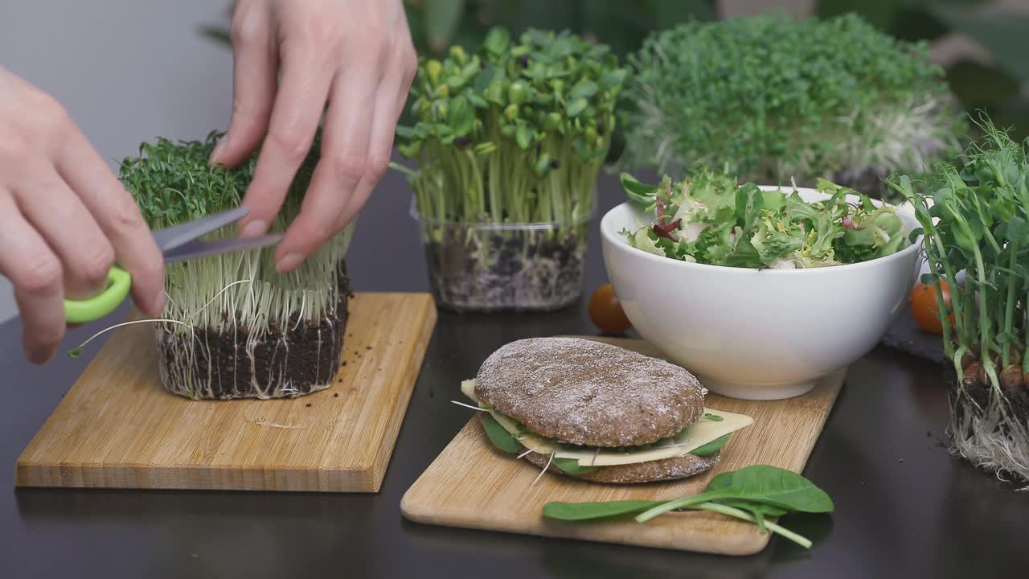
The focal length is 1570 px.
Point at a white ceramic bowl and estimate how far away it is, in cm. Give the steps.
Location: (757, 310)
Opposite edges: (618, 297), (890, 319)
Apparent size = √((890 − 618)² + (319 − 297)²) = 273 px
Real size ≈ 14.9 cm
Distance from the camera = focal length × real size / apparent size = 1570 × 14.9 / 273 = 85.7 cm
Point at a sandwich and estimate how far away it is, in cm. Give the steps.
Location: (599, 412)
Opposite edges: (463, 383), (752, 422)
Apparent size = √((752 − 463)² + (422 − 383)²) = 292 px
Real size ≈ 15.0 cm
Distance from the camera = focal length × real size / apparent size = 1570 × 15.0 / 292 = 80.7 cm
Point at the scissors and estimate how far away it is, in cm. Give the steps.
Location: (172, 252)
Opposite edges: (65, 314), (248, 210)
Apparent size = √((248 − 65)² + (314 − 210)²) = 210 px
Real size ≈ 11.2 cm
Distance from the camera = focal length × real size / apparent size = 1570 × 11.2 / 210 = 83.7 cm
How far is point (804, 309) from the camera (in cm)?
84.4
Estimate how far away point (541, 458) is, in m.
0.81
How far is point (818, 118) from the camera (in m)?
1.16
